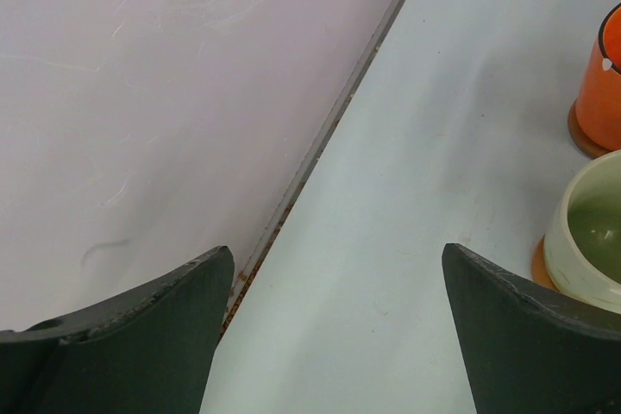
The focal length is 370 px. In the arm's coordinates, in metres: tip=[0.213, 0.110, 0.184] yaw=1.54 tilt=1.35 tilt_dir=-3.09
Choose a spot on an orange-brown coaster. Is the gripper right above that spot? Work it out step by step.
Orange-brown coaster: pixel (539, 271)
Going straight down, the gripper lands at: (408, 323)
Error right in the image ≈ 0.103 m
Error up in the image ≈ 0.032 m
Image right, in the arm's axes = (cos(yaw), sin(yaw)) = (cos(1.54), sin(1.54)) = (0.031, 1.000)
Image up, in the arm's axes = (-sin(yaw), cos(yaw)) = (-1.000, 0.031)
Move = error right × image right + error up × image up = 0.103 × (0.031, 1.000) + 0.032 × (-1.000, 0.031) = (-0.029, 0.104) m
Goal = tip + move = (0.213, 0.110) + (-0.029, 0.104) = (0.184, 0.214) m
Length of the move = √((-0.029)² + 0.104²) = 0.108 m
Lined up (within 0.02 m)? 0.108 ≥ 0.02, so no
